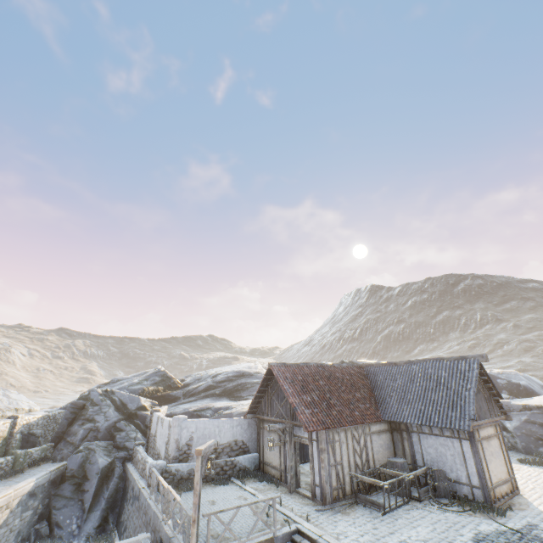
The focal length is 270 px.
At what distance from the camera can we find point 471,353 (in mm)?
66250

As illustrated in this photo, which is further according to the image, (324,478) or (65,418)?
(65,418)

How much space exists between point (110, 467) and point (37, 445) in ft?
21.1

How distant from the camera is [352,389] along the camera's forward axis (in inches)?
645

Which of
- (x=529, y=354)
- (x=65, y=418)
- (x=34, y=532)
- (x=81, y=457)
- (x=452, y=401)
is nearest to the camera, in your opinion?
(x=452, y=401)

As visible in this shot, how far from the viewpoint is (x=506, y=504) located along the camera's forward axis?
11.6 m

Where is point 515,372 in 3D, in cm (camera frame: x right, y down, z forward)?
(2726, 1124, 3034)

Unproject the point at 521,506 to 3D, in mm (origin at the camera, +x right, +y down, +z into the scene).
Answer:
(10505, 9862, 11414)

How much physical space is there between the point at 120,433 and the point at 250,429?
35.1ft

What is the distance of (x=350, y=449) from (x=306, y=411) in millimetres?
2868

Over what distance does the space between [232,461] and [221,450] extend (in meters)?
0.89

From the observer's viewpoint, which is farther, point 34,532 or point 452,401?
point 34,532

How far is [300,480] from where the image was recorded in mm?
14773

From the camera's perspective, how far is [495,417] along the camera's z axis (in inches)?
545

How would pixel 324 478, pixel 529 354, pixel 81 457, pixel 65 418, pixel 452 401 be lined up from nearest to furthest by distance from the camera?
pixel 324 478 < pixel 452 401 < pixel 81 457 < pixel 65 418 < pixel 529 354

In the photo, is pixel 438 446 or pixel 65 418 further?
pixel 65 418

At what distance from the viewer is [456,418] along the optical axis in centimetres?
1230

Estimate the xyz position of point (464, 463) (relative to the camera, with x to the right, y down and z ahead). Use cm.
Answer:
(868, 864, 1220)

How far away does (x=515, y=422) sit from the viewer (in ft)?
65.8

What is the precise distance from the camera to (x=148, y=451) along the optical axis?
19.0 m

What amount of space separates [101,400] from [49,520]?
741 cm

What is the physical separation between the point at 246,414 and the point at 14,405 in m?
23.3

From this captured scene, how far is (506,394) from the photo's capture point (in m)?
28.6
